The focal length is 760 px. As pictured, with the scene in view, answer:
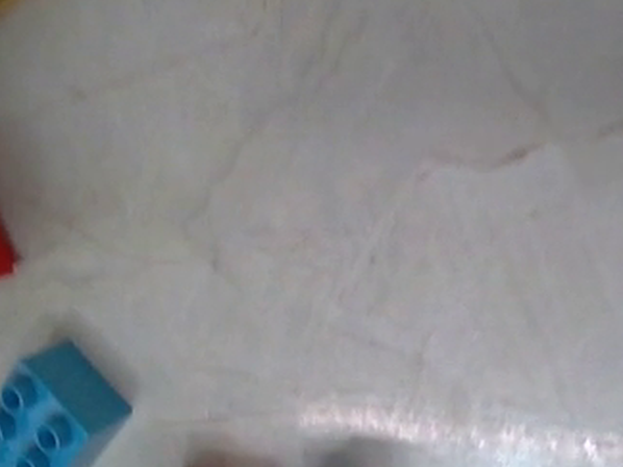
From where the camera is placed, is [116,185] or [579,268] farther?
[116,185]

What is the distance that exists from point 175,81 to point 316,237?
5.7 cm

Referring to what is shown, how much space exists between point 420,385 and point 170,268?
0.262 ft

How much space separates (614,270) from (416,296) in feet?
0.159

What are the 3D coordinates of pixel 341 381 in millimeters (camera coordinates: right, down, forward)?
(8, 40, 201)

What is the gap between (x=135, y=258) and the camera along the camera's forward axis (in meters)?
0.227

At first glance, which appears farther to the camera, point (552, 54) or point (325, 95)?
point (325, 95)

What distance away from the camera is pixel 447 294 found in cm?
18.2

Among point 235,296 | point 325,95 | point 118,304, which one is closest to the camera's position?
point 325,95

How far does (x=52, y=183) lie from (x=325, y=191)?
9.1 centimetres

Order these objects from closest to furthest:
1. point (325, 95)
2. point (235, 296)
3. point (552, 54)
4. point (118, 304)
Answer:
1. point (552, 54)
2. point (325, 95)
3. point (235, 296)
4. point (118, 304)

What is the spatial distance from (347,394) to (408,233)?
0.159 ft

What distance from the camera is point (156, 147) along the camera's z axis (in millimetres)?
216

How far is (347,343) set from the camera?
0.198 meters

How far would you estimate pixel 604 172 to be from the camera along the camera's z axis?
16.0cm

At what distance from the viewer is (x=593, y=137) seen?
160 millimetres

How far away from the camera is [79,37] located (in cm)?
22.2

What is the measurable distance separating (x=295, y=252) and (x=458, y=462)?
69 mm

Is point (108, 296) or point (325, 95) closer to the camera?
point (325, 95)

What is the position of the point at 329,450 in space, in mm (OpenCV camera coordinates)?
(5, 60, 206)

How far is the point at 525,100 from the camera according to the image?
0.544 ft

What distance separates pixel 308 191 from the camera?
0.196m

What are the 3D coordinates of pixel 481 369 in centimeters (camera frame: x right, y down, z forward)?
(4.2, 3.4, 18.1)
